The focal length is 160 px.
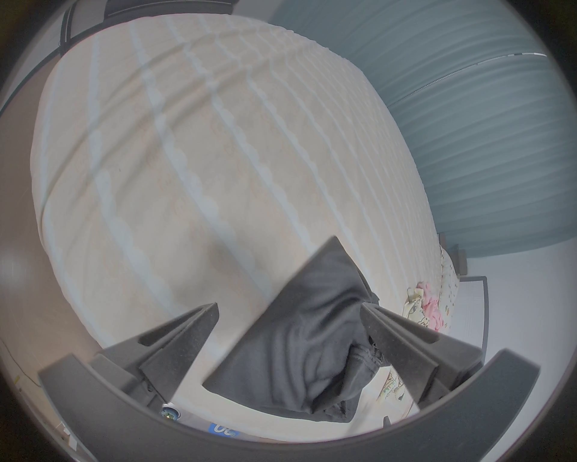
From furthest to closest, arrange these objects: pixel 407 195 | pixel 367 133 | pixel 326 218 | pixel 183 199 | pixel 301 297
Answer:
pixel 407 195 → pixel 367 133 → pixel 326 218 → pixel 301 297 → pixel 183 199

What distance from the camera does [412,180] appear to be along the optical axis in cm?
62.5

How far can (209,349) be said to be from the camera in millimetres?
110

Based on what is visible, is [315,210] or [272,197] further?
[315,210]

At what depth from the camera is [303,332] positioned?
0.157 meters

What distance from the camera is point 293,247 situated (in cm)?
17.9

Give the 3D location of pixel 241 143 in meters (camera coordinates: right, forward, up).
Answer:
(-0.053, 0.162, 0.101)

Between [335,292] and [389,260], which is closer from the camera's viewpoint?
[335,292]

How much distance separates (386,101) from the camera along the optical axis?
2.986 ft

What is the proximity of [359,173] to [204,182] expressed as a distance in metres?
0.289

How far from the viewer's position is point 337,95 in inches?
13.02

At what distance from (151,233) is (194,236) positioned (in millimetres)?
37

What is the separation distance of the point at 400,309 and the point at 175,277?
50.5cm

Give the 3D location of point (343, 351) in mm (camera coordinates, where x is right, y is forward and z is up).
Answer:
(85, 191, -181)

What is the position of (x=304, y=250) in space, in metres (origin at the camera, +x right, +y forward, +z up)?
(0.021, 0.188, -0.023)

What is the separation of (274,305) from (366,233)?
0.716 feet

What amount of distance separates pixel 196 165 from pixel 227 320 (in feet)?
0.487

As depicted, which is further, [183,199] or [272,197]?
[272,197]

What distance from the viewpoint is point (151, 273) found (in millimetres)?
98

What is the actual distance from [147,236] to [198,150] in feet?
0.312

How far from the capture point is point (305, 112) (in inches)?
9.18

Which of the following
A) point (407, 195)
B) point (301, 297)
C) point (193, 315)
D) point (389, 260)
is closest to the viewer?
point (193, 315)

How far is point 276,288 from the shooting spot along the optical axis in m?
0.158
